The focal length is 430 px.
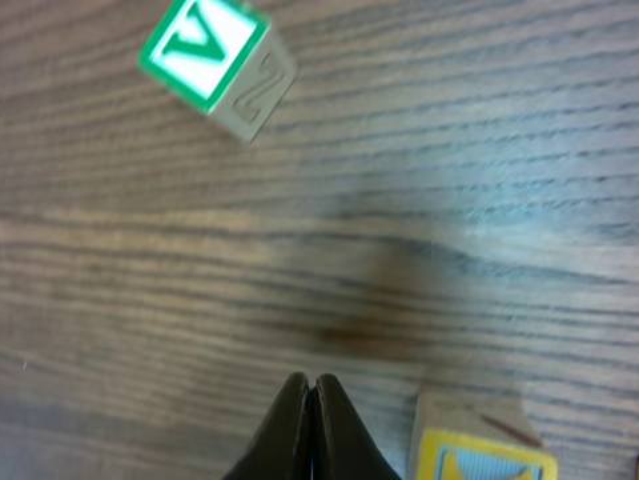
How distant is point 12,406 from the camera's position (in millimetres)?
159

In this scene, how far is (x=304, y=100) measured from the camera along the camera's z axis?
5.58 inches

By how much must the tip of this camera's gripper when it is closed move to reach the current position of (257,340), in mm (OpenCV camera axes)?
(-18, -2, 47)

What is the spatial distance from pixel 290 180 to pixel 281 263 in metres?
0.027

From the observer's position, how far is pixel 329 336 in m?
0.137

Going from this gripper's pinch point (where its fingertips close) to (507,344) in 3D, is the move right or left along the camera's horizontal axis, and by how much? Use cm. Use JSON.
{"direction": "right", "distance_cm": 5.7}

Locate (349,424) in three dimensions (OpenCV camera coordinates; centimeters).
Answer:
(0.5, 3.0, 6.9)

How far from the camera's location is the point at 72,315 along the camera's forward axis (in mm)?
156

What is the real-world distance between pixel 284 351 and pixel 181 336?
1.44 inches

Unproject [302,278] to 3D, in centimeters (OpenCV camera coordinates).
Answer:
(-0.5, 1.2, 13.9)

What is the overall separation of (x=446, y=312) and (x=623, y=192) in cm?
6.0

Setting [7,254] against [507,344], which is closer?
[507,344]

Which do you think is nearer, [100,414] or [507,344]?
[507,344]

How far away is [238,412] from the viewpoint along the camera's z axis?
0.465 feet

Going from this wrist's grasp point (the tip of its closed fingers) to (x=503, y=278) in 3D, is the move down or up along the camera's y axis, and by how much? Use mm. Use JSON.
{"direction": "up", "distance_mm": 23}

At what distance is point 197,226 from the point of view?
147 millimetres

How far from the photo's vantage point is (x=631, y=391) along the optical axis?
120mm

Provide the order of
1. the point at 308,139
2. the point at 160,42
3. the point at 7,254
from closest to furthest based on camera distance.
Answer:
the point at 160,42 → the point at 308,139 → the point at 7,254

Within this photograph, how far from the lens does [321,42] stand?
0.141 m

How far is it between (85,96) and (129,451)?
13.0 centimetres

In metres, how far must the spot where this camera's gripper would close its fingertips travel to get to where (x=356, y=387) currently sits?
0.043

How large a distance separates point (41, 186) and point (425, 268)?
144 mm

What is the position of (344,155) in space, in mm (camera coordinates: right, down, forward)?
(8, -27, 138)

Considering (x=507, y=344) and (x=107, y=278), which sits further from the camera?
(x=107, y=278)

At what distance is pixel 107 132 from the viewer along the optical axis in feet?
0.512

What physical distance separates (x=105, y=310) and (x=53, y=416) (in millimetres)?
45

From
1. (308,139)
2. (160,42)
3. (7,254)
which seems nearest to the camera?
(160,42)
